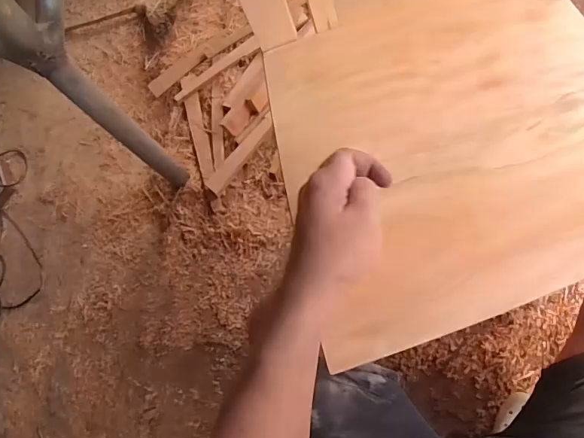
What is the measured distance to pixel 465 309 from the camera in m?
0.391

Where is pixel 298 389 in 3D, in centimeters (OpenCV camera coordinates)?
(0.1, 13.7, 35.9)

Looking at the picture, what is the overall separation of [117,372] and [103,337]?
0.296 feet

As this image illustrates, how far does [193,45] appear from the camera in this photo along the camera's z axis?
1.134m

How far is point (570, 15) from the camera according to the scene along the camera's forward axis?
473 mm

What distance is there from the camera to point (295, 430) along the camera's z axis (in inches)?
14.11

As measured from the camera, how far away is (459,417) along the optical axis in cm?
75.7

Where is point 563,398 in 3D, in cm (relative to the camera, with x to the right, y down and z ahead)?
(33.3, 23.0, 47.8)

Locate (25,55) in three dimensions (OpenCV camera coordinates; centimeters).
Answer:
(-40.9, -23.6, 57.1)

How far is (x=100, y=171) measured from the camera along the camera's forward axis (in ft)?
3.800

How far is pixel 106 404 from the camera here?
0.938 meters

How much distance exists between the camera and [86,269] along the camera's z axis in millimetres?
1064

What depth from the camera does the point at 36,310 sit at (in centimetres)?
105.3
